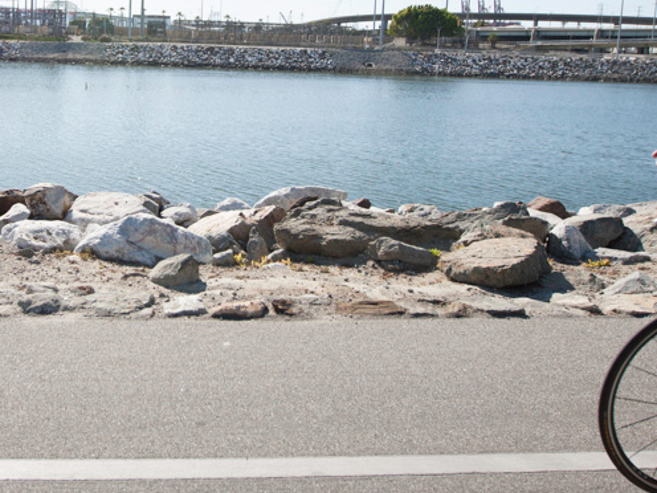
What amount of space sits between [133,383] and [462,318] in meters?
2.47

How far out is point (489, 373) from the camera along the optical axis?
15.7 ft

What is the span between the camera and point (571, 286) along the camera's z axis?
725cm

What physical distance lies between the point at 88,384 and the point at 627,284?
15.5 ft

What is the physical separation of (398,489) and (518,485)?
501mm

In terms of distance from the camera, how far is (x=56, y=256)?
24.3 ft

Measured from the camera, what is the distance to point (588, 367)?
198 inches

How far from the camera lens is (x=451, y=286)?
6.90 metres

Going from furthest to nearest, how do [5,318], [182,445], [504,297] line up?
[504,297]
[5,318]
[182,445]

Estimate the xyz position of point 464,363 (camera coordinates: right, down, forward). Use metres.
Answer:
(0.72, 0.64, 4.89)

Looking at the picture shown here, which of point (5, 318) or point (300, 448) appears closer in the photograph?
point (300, 448)

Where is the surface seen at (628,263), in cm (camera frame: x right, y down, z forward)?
(287, 15, 899)

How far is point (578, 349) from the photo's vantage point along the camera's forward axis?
5318mm

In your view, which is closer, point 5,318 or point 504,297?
point 5,318

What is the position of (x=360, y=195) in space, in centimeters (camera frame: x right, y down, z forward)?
(77, -134, 2245)

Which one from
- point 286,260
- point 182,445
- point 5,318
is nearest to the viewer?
point 182,445

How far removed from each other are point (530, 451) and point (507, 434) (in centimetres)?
16

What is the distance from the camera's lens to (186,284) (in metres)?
6.38

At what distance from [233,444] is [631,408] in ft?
5.49

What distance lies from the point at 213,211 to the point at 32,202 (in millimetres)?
3306

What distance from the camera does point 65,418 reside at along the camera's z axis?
3746 mm

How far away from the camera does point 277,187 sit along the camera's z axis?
22.0 m

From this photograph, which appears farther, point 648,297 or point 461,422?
point 648,297
